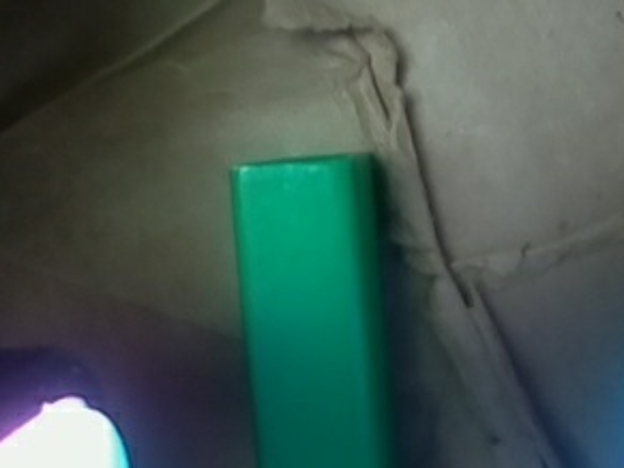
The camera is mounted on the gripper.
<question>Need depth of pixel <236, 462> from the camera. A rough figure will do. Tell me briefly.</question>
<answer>About 0.12 m from the camera.</answer>
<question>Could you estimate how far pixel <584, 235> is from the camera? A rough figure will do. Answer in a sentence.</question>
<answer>Pixel <584, 235> sits about 0.10 m away.</answer>
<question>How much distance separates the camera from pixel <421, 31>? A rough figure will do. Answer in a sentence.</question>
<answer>It's 0.10 m away.</answer>
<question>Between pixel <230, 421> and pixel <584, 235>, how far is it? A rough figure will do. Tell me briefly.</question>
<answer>Somewhere around 0.06 m.</answer>
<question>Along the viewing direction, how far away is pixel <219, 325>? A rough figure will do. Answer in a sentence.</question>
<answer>I'd estimate 0.12 m.</answer>
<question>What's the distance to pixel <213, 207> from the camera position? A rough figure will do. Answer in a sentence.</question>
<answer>The depth is 0.11 m.</answer>
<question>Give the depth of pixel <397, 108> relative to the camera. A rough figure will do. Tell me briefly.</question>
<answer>Looks like 0.11 m.</answer>
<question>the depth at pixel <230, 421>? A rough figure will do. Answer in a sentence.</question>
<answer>It's roughly 0.12 m from the lens.</answer>
